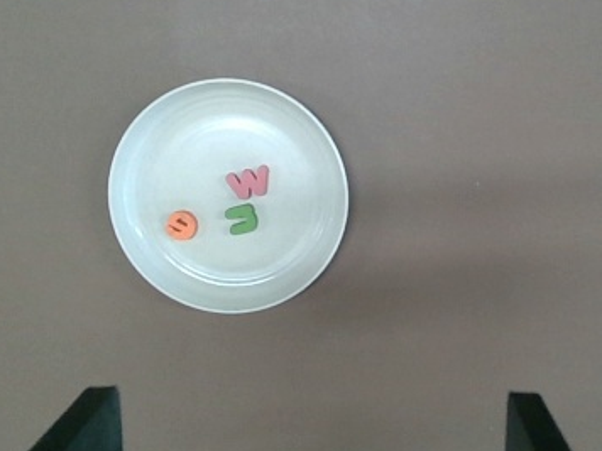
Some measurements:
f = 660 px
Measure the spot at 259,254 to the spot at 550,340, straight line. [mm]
About 267 millimetres apart.
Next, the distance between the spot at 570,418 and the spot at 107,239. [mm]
About 441 millimetres, straight-line.
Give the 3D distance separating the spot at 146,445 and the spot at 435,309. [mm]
approx 293 millimetres
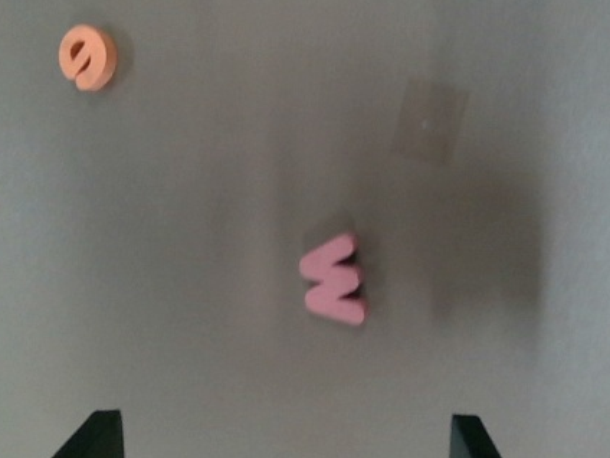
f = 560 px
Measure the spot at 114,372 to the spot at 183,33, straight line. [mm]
About 164 millimetres apart.
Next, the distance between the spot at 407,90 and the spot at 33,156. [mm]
About 183 millimetres, straight-line.
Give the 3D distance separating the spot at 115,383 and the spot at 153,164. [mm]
approx 111 millimetres
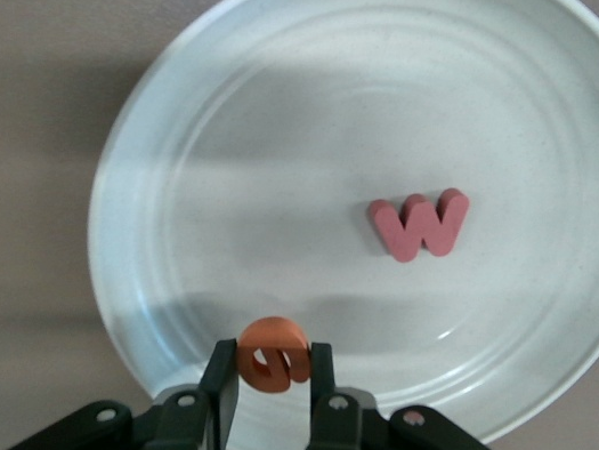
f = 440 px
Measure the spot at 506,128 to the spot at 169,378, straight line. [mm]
About 157 millimetres apart.
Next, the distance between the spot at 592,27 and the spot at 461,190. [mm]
About 66 millimetres, straight-line.
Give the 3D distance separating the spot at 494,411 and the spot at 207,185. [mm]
approx 152 millimetres
